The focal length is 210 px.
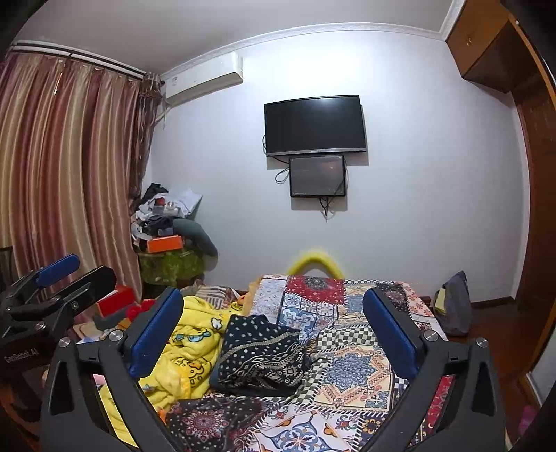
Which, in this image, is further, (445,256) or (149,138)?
(149,138)

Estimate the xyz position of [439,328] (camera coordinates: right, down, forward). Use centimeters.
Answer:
(60.8, 35.6, 53.0)

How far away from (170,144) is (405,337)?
228.3 centimetres

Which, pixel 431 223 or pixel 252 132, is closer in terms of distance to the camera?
pixel 431 223

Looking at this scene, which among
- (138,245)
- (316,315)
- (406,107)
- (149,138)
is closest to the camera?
(316,315)

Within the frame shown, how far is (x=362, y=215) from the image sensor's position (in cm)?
141.6

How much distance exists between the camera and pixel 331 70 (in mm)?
1294

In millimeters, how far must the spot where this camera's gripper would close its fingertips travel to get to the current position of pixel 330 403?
403

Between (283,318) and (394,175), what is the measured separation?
123.4 cm

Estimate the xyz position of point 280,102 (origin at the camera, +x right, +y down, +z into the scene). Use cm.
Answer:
(7.0, -96.4, 140.9)

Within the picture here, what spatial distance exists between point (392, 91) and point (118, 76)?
249.9 cm

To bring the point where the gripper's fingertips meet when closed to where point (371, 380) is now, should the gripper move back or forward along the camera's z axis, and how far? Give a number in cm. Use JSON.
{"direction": "forward", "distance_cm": 22.7}

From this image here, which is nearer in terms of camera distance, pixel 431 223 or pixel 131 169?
pixel 431 223

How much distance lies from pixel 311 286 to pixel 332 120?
1.14 meters

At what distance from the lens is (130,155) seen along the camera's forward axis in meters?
1.69

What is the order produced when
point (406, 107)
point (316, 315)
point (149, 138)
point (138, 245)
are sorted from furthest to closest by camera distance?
point (149, 138), point (138, 245), point (406, 107), point (316, 315)

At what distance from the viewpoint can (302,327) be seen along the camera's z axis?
2.244ft

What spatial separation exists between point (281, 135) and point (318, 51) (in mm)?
866

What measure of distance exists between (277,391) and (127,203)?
6.243 ft

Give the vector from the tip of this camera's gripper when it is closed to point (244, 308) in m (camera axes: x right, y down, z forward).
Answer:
(-0.097, 0.243, 0.588)

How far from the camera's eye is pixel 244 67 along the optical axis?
150.8 centimetres

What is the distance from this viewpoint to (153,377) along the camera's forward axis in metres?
0.38

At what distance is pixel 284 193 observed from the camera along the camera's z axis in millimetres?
1582

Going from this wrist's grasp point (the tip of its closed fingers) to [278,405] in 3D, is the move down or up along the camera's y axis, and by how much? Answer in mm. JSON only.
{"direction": "down", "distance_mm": 334}

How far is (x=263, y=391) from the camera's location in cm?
38.4

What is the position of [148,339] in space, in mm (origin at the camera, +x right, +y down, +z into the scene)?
(-66, 59, 91)

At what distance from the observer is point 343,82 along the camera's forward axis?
4.217 feet
